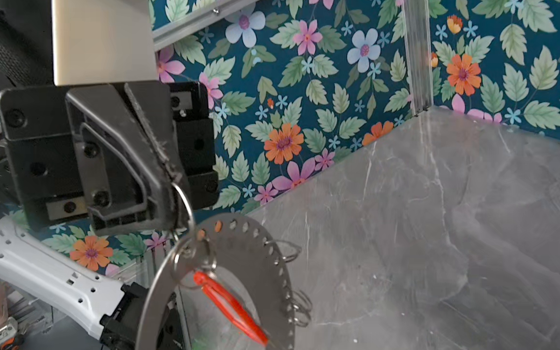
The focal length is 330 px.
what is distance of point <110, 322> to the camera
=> 379 millimeters
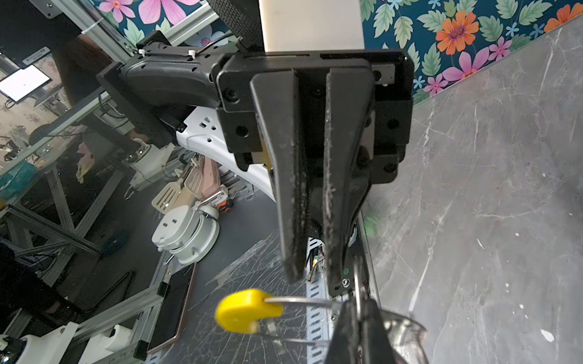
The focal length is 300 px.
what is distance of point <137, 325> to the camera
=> 800 millimeters
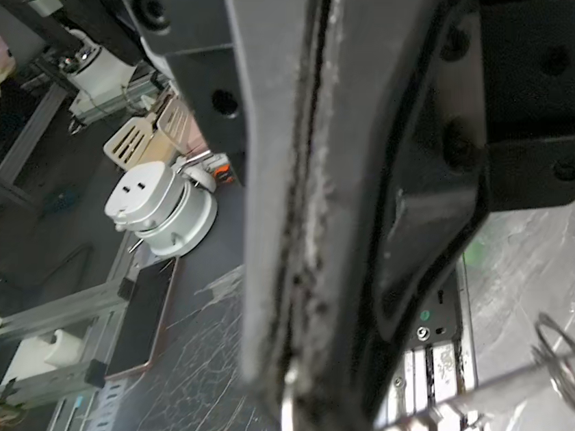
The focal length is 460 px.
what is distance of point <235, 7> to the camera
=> 84 millimeters
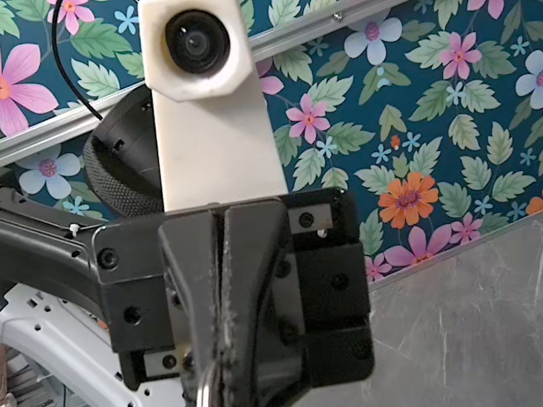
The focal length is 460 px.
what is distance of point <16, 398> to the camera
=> 768 millimeters
